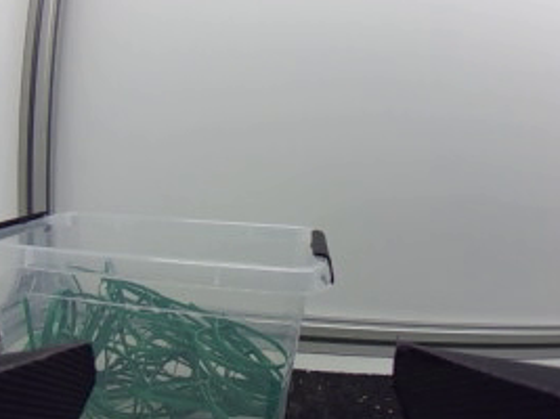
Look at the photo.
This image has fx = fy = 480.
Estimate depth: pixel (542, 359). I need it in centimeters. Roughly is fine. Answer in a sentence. Looking through the camera, pixel (542, 359) is about 57 centimeters away.
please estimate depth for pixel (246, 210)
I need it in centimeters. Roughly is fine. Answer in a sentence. Pixel (246, 210) is at a depth of 63 centimeters.
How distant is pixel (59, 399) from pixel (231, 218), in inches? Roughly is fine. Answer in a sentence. The distance separating pixel (231, 218) and pixel (59, 399) is roughly 22 inches.
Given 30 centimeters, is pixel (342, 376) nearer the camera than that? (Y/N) N
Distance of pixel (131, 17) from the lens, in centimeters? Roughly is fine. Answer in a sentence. Measured from the camera, pixel (131, 17) is 60 centimeters away.
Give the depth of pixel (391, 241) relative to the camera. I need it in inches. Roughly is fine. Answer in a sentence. In camera coordinates, pixel (391, 241) has a depth of 25 inches.
